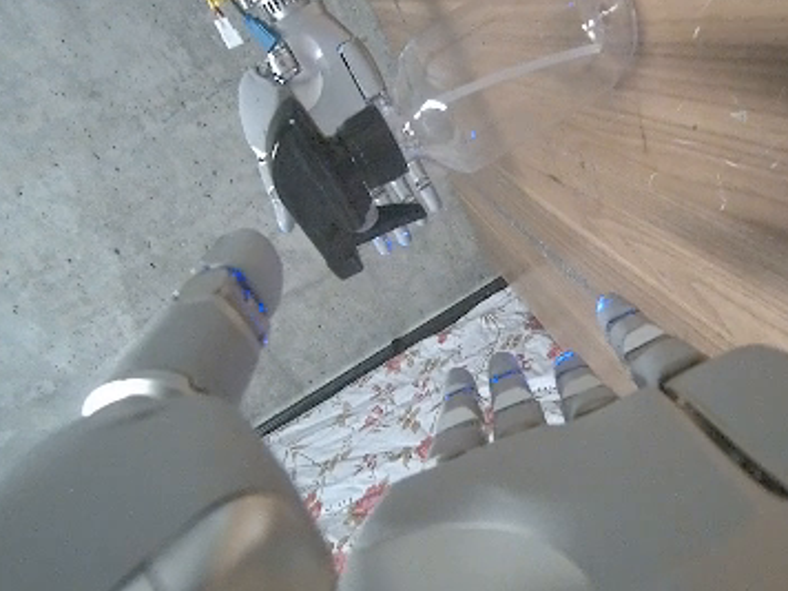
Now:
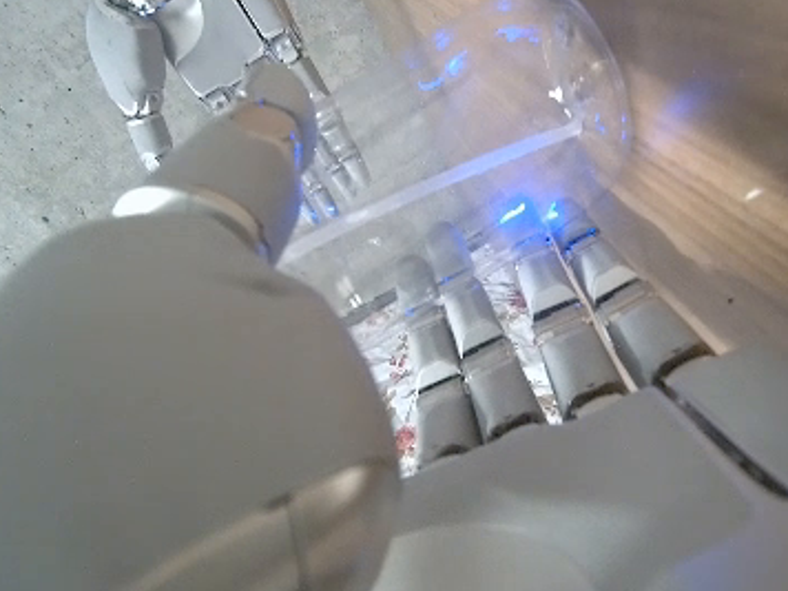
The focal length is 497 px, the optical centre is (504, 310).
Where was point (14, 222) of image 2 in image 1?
[90, 253]
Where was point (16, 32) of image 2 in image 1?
[120, 92]
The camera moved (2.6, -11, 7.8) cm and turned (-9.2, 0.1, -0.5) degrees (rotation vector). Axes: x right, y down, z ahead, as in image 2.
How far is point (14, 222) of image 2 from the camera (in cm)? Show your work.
In image 1: (90, 253)
Lens distortion: small
Corrected for the turn = (90, 253) rotated by (9.2, -0.1, 0.5) degrees = (76, 166)
Parallax in x = 76 − 14 = 62 px
Pixels from centre = 76 − 504 = -428 px
Depth = (focal length × move right − pixels from centre × move ahead) / parallax = (497 × 2.6 − (-428) × 7.8) / 62 = (1292.2 − (-3338.4)) / 62 = 4630.6 / 62 = 74.7 cm
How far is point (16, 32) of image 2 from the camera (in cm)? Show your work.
In image 1: (120, 92)
Lens distortion: small, but non-square pixels can throw off triangulation
Depth ≈ 63.8 cm
